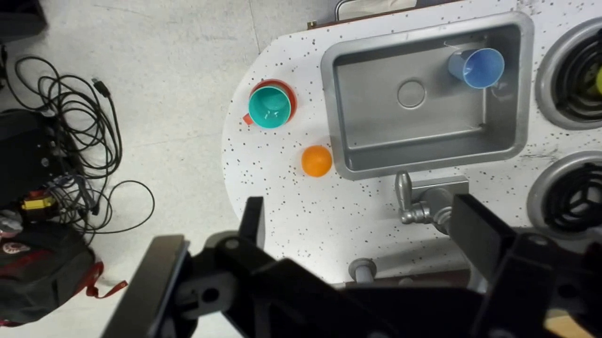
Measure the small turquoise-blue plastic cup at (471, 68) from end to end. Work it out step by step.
True span ≈ 6.9 cm
Edge pixels: (448, 68), (504, 68)
Span in the image = 504 - 448 = 56 px
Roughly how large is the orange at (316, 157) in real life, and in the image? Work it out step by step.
True span ≈ 4.0 cm
Edge pixels: (316, 145), (316, 176)
Span in the image = 176 - 145 = 31 px
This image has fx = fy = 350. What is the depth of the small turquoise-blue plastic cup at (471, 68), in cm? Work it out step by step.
Distance = focal length · true span / span in the image = 350 · 6.9 / 56 = 43.1 cm
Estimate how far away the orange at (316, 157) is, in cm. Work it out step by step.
Distance = focal length · true span / span in the image = 350 · 4.0 / 31 = 45.2 cm
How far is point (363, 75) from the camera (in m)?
0.486
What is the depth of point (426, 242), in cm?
50.3
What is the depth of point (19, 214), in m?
1.097
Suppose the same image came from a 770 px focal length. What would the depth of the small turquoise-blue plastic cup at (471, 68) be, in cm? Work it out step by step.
Distance = focal length · true span / span in the image = 770 · 6.9 / 56 = 94.9 cm
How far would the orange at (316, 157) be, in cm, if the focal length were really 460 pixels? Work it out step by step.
Distance = focal length · true span / span in the image = 460 · 4.0 / 31 = 59.4 cm
